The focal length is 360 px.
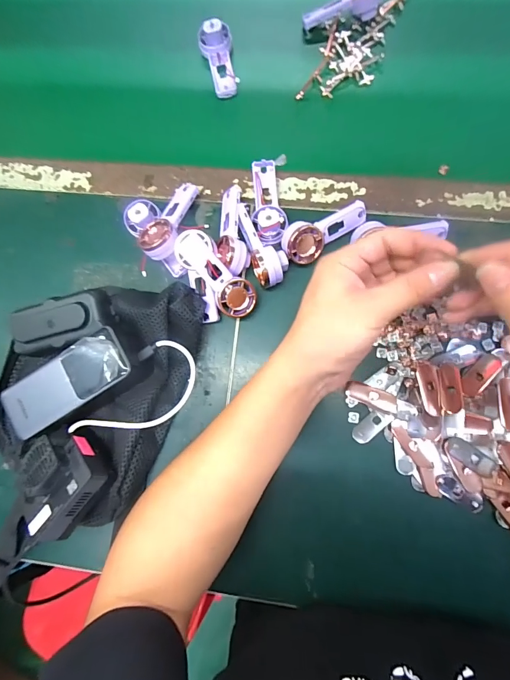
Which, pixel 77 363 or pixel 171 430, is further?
pixel 171 430

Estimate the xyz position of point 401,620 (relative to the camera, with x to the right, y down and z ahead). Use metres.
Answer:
(0.131, 0.251, 0.320)

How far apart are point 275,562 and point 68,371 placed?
0.27 meters

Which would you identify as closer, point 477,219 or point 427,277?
point 427,277

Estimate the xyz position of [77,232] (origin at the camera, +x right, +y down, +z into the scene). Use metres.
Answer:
(-0.209, -0.126, 0.419)

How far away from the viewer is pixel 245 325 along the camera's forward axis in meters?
0.39

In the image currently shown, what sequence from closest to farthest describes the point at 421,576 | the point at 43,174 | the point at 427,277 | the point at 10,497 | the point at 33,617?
1. the point at 427,277
2. the point at 421,576
3. the point at 10,497
4. the point at 43,174
5. the point at 33,617

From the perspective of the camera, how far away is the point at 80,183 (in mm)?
424

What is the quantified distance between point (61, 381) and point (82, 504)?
11.4 centimetres

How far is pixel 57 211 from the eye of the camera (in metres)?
0.42

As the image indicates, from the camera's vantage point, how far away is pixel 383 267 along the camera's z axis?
30.0 centimetres

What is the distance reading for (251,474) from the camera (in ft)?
0.93

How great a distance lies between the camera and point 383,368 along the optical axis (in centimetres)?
36.3

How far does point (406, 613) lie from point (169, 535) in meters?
0.23

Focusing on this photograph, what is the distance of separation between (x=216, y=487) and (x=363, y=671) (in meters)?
0.15

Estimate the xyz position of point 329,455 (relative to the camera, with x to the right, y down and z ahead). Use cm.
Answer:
(7.6, 11.7, 36.3)

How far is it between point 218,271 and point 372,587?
0.34 metres

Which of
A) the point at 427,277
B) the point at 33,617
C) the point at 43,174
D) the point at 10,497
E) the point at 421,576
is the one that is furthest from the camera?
the point at 33,617

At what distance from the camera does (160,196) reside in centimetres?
41.5

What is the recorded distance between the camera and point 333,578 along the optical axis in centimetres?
34.4

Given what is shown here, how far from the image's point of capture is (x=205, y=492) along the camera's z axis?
0.28 metres

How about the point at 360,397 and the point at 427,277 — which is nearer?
the point at 427,277

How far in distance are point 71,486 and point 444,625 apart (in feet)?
1.16
